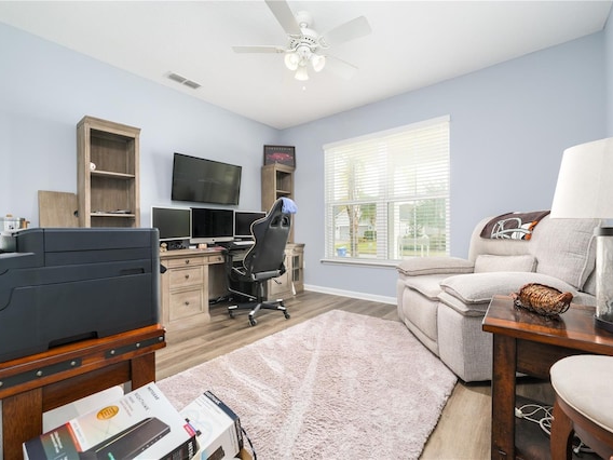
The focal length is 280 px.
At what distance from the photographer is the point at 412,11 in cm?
214

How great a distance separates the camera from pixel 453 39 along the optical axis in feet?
8.06

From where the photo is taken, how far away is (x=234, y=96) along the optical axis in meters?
3.65

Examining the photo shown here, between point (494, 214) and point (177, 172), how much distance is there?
3.61m

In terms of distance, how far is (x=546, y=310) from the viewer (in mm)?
1032

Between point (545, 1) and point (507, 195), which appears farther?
point (507, 195)

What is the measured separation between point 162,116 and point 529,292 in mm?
3802

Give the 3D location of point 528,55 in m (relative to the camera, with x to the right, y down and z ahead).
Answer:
(2.17, -1.70, 2.65)

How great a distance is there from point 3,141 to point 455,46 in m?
4.01

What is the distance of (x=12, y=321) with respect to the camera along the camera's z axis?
1.84 feet

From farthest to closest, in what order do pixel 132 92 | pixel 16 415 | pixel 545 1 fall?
pixel 132 92, pixel 545 1, pixel 16 415

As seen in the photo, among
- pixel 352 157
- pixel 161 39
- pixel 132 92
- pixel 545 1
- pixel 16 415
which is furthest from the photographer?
pixel 352 157

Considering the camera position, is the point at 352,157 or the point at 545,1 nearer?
the point at 545,1

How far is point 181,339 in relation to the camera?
249cm

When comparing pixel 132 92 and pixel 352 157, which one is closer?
pixel 132 92

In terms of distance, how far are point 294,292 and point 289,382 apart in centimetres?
225

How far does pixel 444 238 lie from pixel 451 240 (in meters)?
0.11

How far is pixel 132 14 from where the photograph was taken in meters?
2.28

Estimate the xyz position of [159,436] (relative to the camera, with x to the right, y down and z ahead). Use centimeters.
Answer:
(-30, 43, 59)

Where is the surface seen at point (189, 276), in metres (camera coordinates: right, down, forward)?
(-1.20, 0.48, 2.93)

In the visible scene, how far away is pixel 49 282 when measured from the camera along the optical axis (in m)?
0.61

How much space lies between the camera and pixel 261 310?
3358 millimetres

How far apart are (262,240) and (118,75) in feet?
7.65
